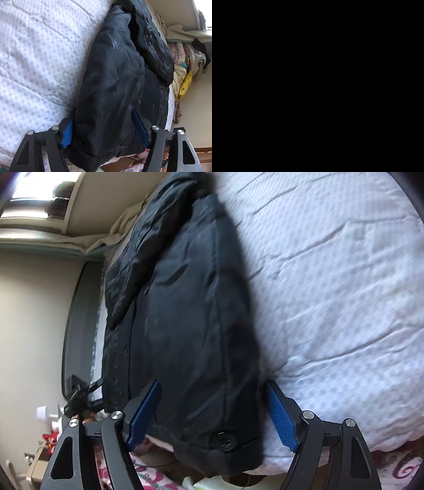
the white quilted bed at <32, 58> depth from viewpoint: 73 mm.
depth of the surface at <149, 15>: 243 mm.
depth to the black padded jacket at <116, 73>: 99 mm.
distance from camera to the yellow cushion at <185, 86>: 729 mm.
